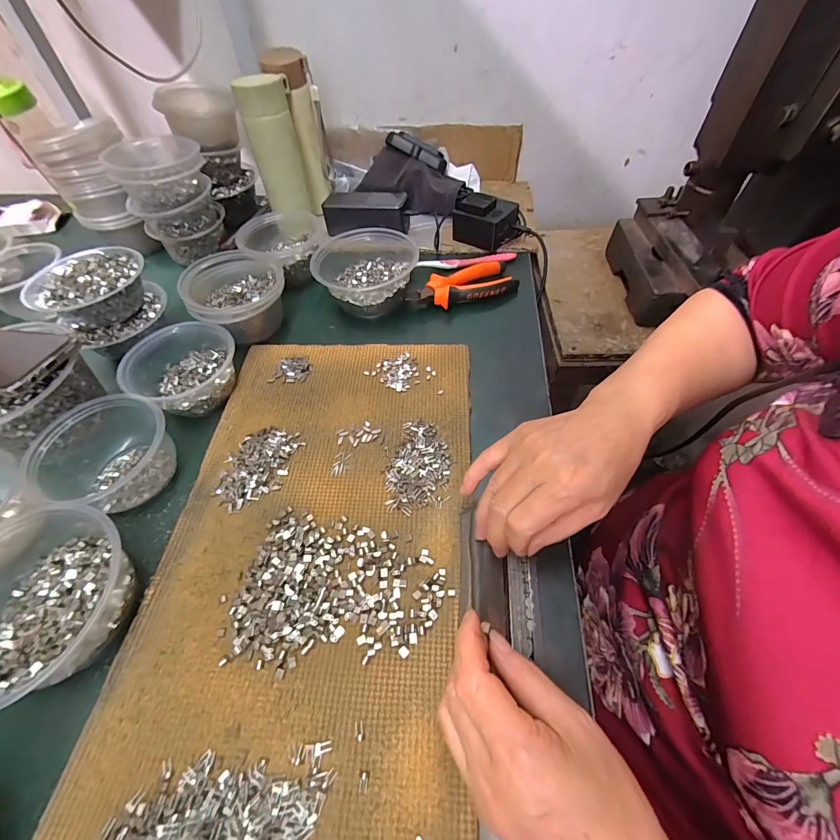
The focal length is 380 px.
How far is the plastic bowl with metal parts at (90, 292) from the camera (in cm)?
44.8
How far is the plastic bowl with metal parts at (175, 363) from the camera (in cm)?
42.8
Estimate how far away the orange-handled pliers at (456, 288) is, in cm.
52.5
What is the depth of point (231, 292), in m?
0.445
